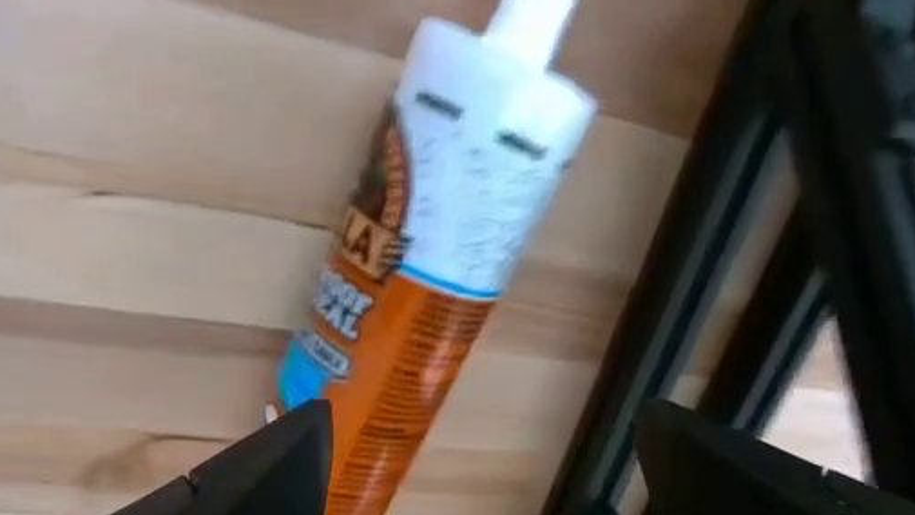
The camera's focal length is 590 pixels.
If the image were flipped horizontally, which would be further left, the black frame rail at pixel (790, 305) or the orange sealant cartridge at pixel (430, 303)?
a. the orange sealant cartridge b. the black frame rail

b

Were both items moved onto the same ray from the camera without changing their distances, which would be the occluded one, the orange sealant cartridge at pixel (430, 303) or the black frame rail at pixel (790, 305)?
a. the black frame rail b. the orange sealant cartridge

a

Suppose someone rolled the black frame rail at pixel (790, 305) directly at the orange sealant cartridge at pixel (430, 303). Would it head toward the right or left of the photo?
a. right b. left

b

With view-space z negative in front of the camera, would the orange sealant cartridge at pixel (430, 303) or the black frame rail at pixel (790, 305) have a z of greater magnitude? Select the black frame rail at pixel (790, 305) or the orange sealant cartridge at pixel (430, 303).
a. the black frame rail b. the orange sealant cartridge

a

